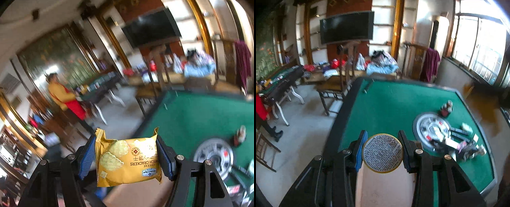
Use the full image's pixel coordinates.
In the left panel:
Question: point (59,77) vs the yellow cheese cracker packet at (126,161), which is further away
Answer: point (59,77)

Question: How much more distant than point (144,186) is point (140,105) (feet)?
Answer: 3.8

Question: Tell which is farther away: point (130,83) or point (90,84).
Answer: point (130,83)

